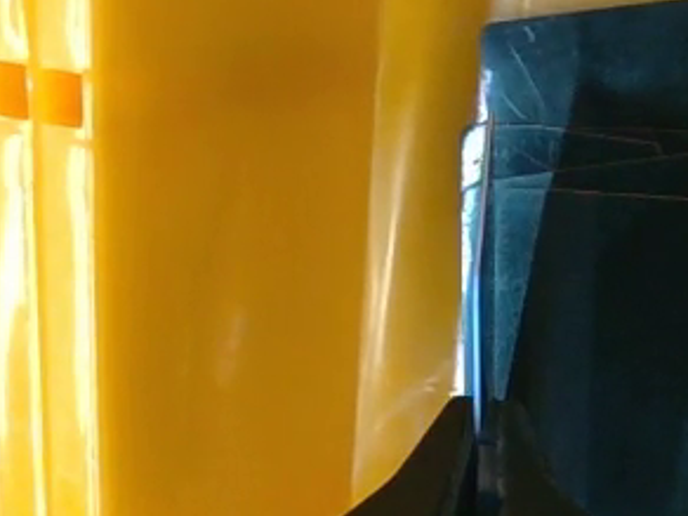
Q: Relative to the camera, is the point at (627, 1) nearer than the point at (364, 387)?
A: Yes
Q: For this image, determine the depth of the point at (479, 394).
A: 0.184 metres.
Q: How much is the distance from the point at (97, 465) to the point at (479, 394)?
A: ~0.068 metres
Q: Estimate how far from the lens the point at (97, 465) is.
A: Looks like 0.150 metres.
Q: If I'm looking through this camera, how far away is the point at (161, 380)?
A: Estimated at 0.155 metres.
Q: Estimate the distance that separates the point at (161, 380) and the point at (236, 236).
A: Best guess: 0.025 metres.
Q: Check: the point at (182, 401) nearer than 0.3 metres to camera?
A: Yes
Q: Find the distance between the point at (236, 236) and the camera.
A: The depth is 0.165 metres.
